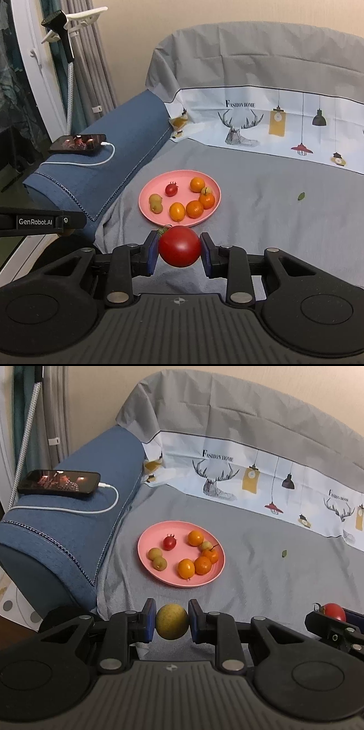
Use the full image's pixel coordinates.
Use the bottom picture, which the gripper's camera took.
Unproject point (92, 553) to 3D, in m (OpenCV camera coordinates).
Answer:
(-0.157, 0.008, 0.341)

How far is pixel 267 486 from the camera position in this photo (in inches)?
30.60

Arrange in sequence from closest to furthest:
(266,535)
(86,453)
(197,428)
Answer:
(86,453)
(266,535)
(197,428)

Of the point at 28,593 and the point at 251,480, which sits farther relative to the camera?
the point at 251,480

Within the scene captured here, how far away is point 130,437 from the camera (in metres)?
0.625

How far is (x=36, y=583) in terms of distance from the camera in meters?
0.275

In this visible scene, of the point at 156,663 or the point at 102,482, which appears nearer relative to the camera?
the point at 156,663

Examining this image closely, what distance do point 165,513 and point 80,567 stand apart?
33.3 centimetres

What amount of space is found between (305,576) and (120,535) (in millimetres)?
505

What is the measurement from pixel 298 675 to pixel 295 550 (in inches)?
24.61

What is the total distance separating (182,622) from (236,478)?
76.1 cm

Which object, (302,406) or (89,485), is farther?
(302,406)

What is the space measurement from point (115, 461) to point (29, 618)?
0.731 meters

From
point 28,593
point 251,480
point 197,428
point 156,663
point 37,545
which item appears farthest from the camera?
point 251,480

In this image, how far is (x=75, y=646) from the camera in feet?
0.212

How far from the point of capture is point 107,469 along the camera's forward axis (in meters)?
0.444

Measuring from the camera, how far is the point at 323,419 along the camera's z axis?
2.037 feet

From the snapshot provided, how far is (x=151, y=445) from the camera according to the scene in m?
0.666

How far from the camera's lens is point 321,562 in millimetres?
566

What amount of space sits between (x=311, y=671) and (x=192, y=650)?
0.330 m

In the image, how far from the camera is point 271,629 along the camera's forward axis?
0.287 ft

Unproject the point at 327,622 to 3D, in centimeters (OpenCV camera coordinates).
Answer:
(12.3, 6.1, 13.5)

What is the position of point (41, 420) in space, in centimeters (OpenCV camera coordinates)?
(-56.6, -52.8, 58.6)
